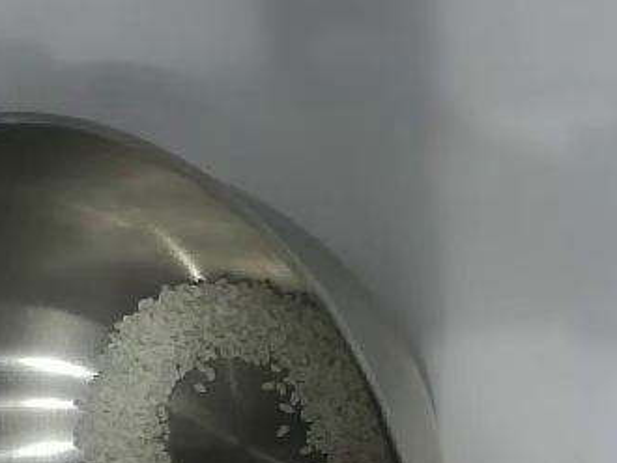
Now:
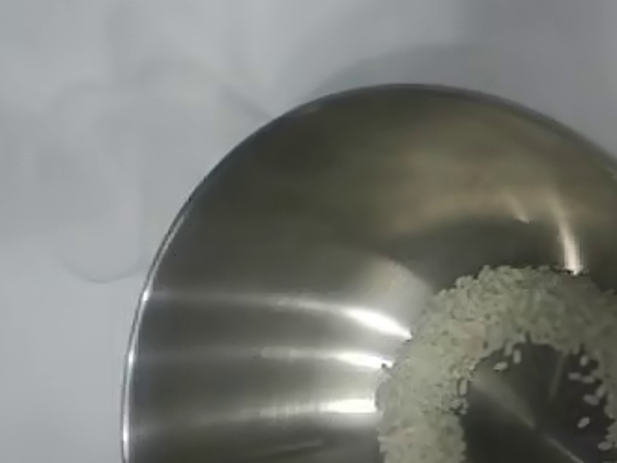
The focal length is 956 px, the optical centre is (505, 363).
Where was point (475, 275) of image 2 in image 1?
[156, 296]
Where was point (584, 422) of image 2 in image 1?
[283, 431]
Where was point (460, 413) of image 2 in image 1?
[164, 439]
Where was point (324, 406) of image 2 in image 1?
[15, 452]
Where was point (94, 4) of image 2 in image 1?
out of view
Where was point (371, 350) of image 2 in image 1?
[52, 391]
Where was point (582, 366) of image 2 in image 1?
[274, 375]
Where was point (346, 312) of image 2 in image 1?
[14, 360]
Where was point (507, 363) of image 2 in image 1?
[203, 381]
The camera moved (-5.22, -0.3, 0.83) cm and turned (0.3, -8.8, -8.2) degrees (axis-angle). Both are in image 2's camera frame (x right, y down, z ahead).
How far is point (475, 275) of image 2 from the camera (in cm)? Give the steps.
Match in image 1: (156, 296)
Lens distortion: small
With the camera's turn undone = (156, 296) rotated by (-0.3, 8.8, 8.2) degrees = (326, 267)
Shift in x = 326 − 475 = -149 px
Pixels from centre = 326 − 505 = -179 px
Depth = (focal length × move right − pixels from centre × move ahead) ÷ shift = (956 × (-5.22) − (-179) × 0.83) ÷ (-149) = (-4990.32 − (-148.57)) ÷ (-149) = -4841.75 ÷ (-149) = 32.5 cm
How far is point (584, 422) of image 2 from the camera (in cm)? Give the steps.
Match in image 1: (283, 431)
Lens distortion: small
With the camera's turn undone = (283, 431) rotated by (-0.3, 8.8, 8.2) degrees = (426, 413)
Shift in x = 426 − 584 = -158 px
Pixels from centre = 426 − 505 = -79 px
Depth = (focal length × move right − pixels from centre × move ahead) ÷ shift = (956 × (-5.22) − (-79) × 0.83) ÷ (-158) = (-4990.32 − (-65.57)) ÷ (-158) = -4924.75 ÷ (-158) = 31.2 cm
